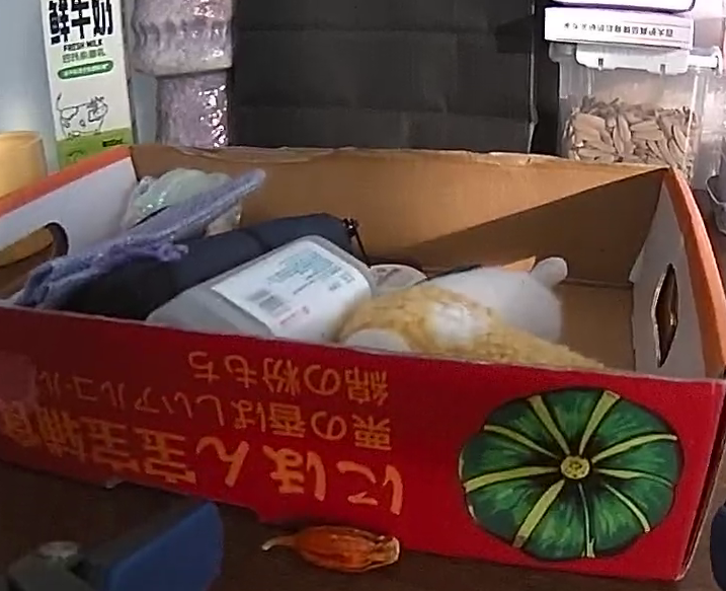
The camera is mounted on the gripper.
nearer to lens (the point at column 286, row 288 / the small orange shell at column 346, row 549) - The small orange shell at column 346, row 549
the point at column 331, row 278 distance to camera - 10 inches
distance from camera to the point at column 683, row 154 - 19 inches
